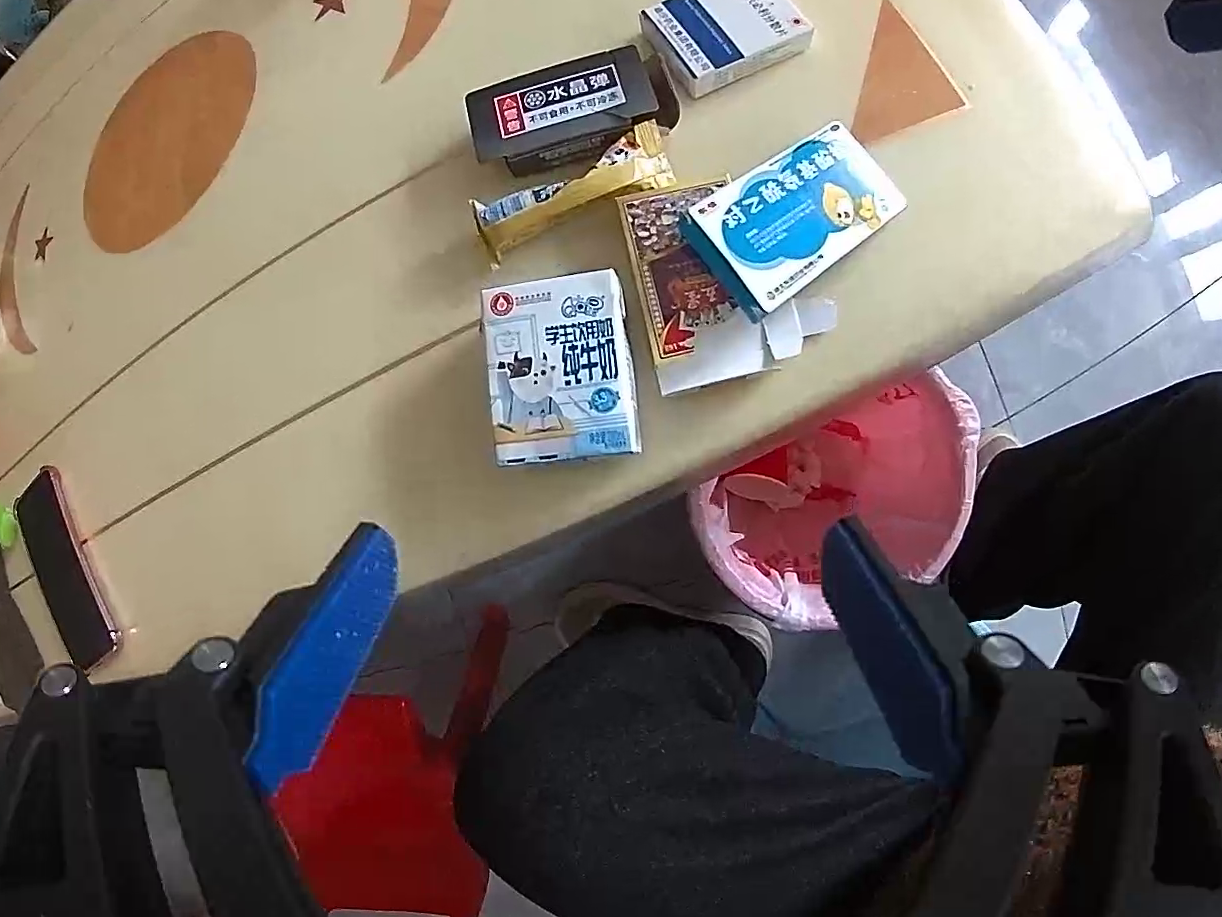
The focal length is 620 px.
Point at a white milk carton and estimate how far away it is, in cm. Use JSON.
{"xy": [561, 381], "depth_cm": 27.0}
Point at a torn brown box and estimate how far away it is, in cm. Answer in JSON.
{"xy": [679, 286], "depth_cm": 29.3}
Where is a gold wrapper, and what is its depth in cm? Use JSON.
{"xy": [574, 196], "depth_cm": 29.7}
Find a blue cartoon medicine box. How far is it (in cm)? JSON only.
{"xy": [794, 216], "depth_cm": 27.7}
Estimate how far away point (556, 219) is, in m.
0.307
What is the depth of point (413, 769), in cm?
50.1
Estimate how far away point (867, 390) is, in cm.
30.8
